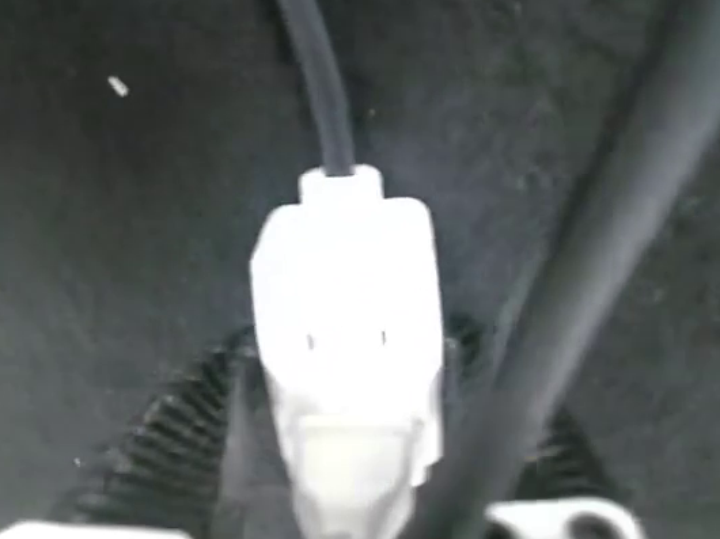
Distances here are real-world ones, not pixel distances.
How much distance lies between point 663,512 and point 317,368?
9.5 centimetres

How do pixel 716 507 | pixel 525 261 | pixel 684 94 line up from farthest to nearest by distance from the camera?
pixel 716 507 > pixel 525 261 > pixel 684 94

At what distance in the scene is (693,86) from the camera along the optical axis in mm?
86

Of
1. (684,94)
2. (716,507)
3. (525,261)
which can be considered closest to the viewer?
(684,94)

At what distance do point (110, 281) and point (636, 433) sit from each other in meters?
0.11

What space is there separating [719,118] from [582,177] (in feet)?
0.07

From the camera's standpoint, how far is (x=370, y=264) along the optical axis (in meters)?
0.09

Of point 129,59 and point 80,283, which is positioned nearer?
point 129,59

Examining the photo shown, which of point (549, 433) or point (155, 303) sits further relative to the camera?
point (155, 303)

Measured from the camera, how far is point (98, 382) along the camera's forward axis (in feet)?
0.47

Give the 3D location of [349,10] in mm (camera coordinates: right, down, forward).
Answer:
(-2, -38, 90)

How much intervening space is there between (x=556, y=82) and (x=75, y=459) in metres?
0.15

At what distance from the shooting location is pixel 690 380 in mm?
118

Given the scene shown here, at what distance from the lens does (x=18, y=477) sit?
6.70 inches

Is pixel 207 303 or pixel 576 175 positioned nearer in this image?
pixel 576 175

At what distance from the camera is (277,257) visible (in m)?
0.09

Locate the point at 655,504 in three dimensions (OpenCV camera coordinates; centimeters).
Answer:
(6.5, 5.2, 13.8)

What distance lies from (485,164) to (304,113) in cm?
3.1

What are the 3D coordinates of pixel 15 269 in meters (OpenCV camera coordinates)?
(-0.071, 0.000, 0.128)

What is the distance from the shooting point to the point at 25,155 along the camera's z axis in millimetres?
112

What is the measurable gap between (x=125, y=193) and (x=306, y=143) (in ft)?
0.12

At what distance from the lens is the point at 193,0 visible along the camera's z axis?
0.09 metres

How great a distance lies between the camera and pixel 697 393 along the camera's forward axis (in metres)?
0.12
